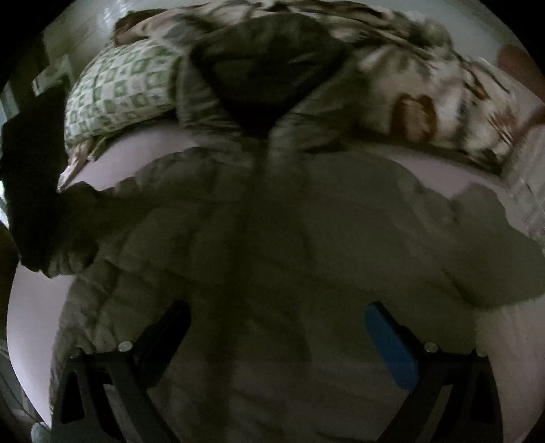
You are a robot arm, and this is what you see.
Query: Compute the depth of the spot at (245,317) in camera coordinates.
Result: 17.0 cm
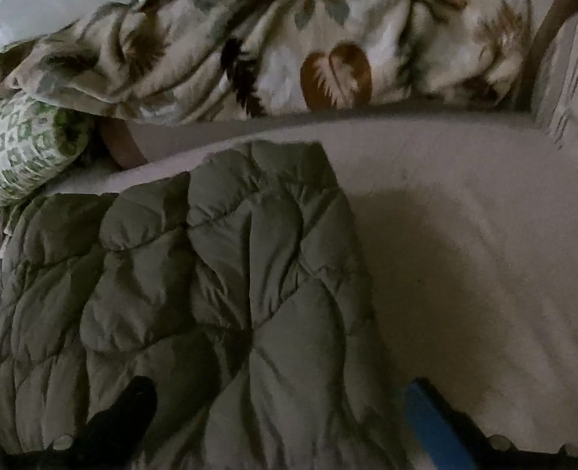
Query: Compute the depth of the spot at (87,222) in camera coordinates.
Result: 24.7 cm
